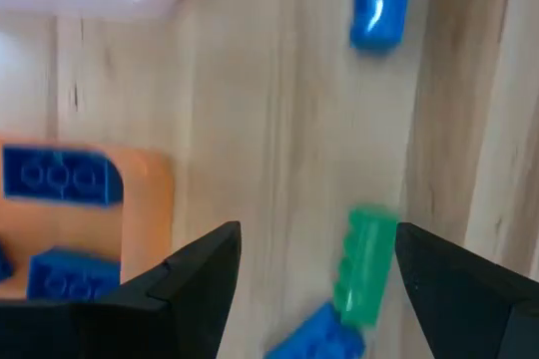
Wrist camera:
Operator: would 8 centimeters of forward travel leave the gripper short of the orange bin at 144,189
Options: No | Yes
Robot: No
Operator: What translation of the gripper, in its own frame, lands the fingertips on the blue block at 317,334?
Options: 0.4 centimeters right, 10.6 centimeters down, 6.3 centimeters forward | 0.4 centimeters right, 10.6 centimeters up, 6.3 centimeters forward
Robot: 0.4 centimeters right, 10.6 centimeters down, 6.3 centimeters forward
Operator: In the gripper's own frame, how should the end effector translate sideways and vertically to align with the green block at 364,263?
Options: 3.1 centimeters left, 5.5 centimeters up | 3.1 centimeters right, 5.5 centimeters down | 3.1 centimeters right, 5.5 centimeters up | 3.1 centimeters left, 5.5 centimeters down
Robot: 3.1 centimeters right, 5.5 centimeters down
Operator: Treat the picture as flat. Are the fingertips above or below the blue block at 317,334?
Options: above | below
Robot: above
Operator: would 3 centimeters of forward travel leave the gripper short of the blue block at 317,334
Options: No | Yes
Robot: Yes
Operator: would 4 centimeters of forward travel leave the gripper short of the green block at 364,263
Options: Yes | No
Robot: Yes
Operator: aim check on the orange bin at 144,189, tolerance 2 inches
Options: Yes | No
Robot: No
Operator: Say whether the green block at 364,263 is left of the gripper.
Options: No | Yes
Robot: No
